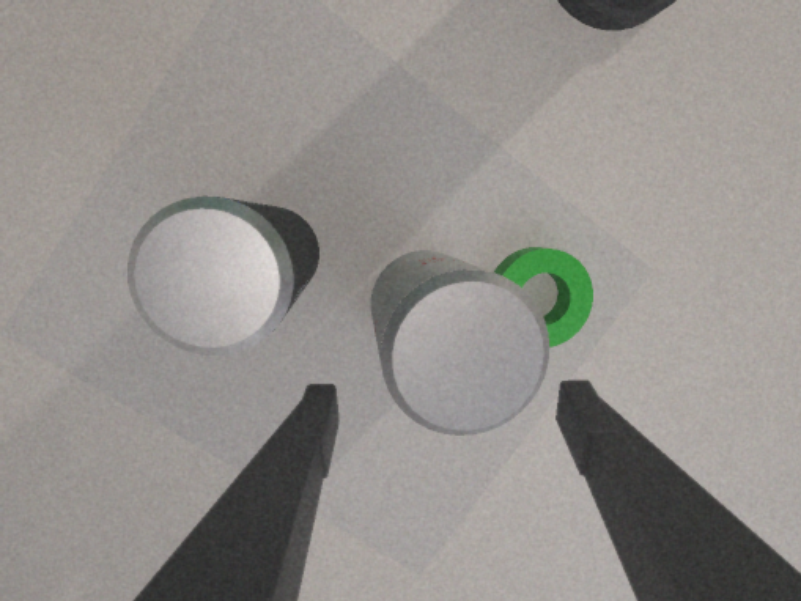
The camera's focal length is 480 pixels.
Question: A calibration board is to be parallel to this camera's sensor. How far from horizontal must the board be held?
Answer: About 11 deg.

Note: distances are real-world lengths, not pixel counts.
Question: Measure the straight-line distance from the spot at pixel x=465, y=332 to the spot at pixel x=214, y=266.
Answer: About 9.0 centimeters.

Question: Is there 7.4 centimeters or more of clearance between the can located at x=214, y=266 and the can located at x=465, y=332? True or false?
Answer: False.

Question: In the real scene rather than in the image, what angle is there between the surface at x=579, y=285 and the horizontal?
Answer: About 0 deg.

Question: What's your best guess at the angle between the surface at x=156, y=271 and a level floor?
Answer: About 0 deg.

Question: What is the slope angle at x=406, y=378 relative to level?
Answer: About 0 deg.

